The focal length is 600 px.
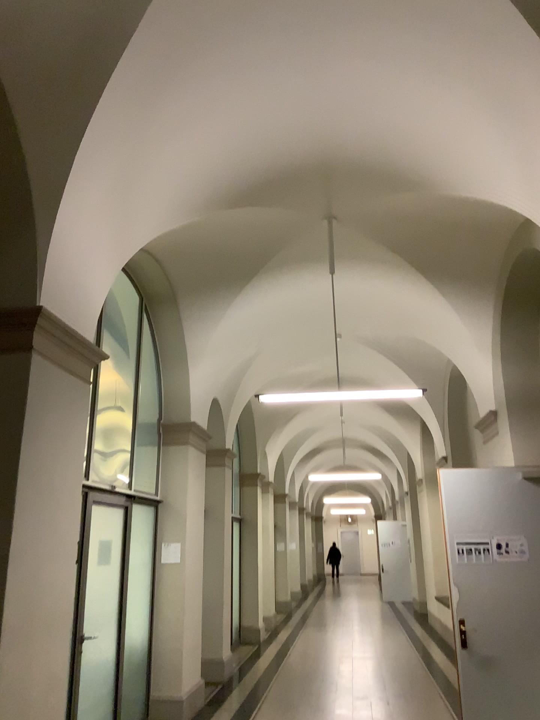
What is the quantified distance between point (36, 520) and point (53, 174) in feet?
6.69

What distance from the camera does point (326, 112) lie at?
433 cm

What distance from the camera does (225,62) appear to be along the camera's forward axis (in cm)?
375

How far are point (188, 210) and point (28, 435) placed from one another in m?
2.39

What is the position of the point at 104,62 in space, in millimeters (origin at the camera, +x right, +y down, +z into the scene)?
(-924, -1629, 3359)

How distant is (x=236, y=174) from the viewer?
4.82 metres

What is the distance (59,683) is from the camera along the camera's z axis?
136 inches

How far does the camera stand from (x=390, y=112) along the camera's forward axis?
4.21 m

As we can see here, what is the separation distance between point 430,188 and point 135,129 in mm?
2419

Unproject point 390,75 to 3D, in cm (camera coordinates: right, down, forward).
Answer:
(79, -180, 390)

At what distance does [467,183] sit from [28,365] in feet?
11.0

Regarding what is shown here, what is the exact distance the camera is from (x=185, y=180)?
4539 millimetres

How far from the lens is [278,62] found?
3.85 m

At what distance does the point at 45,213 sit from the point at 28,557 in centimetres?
198

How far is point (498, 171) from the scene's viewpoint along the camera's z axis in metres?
4.17

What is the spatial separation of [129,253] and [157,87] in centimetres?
137

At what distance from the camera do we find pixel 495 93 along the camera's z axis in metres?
3.63

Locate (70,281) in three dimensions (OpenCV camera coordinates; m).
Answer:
(-1.28, -0.46, 3.87)
